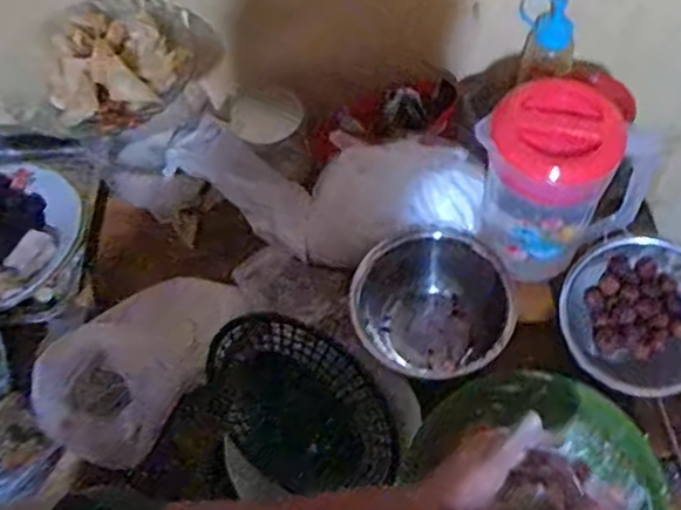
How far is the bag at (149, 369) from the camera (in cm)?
73.3
